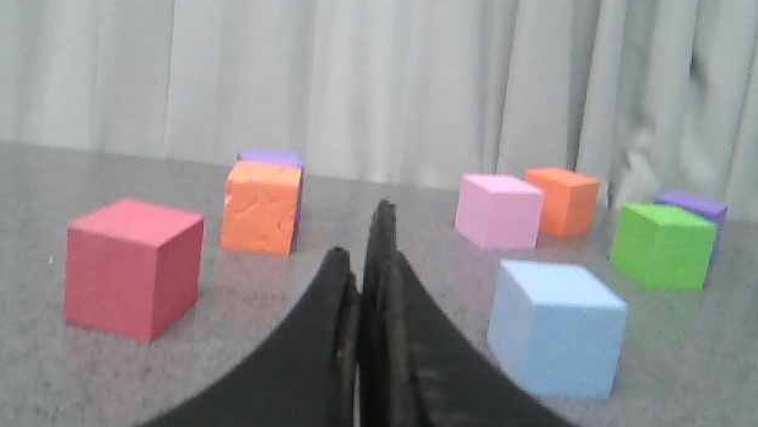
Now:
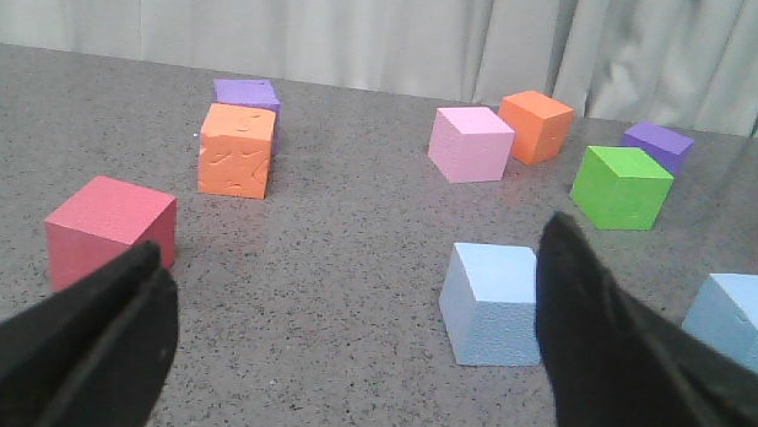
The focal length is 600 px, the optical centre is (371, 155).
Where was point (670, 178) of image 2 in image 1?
[713, 229]
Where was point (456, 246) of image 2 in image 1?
[503, 265]
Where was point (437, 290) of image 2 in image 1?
[483, 330]
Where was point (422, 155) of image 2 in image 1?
[449, 229]
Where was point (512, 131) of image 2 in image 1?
[541, 194]
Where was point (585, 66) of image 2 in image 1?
[603, 153]
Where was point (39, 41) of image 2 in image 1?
[65, 141]
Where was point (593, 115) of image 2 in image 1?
[617, 206]
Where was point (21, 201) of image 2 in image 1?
[36, 251]
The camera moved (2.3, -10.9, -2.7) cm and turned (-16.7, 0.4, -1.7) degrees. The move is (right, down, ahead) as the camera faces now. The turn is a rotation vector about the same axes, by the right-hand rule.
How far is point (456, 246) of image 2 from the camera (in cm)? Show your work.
Match in image 1: (503, 265)
Lens distortion: small
Without the rotation = (503, 265) rotated by (16.7, -0.4, 1.7) degrees = (496, 92)
Parallax in y = 92 - 246 = -154 px
Pixels from centre = 92 - 155 = -63 px
Depth = (focal length * move down - pixels from centre * move ahead) / parallax = (600 * (-10.9) - (-63) * (-2.7)) / (-154) = (-6540 - 170.1) / (-154) = -6710.1 / (-154) = 43.6 cm
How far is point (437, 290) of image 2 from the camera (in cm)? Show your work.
Match in image 1: (483, 330)
Lens distortion: small
Without the rotation = (483, 330) rotated by (16.7, -0.4, 1.7) degrees = (472, 153)
Parallax in y = 153 - 290 = -137 px
Pixels from centre = 153 - 155 = -2 px
Depth = (focal length * move down - pixels from centre * move ahead) / parallax = (600 * (-10.9) - (-2) * (-2.7)) / (-137) = (-6540 - 5.4) / (-137) = -6545.4 / (-137) = 47.8 cm
